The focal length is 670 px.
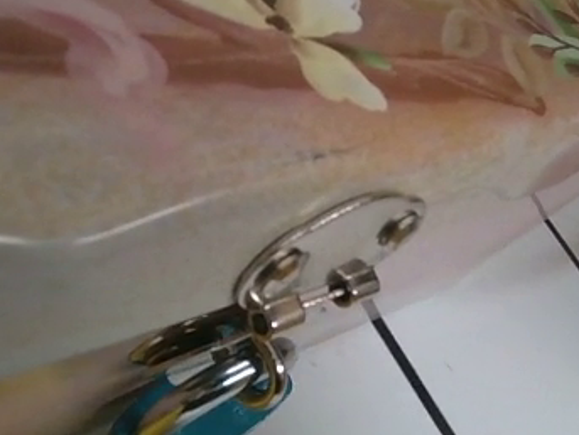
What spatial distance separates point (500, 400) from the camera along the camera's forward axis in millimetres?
170

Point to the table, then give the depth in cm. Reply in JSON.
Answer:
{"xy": [522, 392], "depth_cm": 17.6}

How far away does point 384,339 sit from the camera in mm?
162

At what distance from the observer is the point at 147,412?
0.089 metres

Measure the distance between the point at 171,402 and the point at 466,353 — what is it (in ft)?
0.354

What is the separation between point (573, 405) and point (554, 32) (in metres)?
0.130

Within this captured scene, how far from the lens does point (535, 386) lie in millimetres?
180

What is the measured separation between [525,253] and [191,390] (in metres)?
0.157

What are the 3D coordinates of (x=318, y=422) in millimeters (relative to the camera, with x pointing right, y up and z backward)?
(6, -43, -139)

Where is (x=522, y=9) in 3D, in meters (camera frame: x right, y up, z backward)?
(0.031, 0.028, -0.089)

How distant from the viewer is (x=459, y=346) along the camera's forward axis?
17.4cm

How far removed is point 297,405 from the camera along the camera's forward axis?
139 mm

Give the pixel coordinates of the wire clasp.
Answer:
[330,241]

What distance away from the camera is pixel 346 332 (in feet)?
0.515

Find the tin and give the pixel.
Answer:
(135, 86)

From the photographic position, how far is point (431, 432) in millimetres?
153
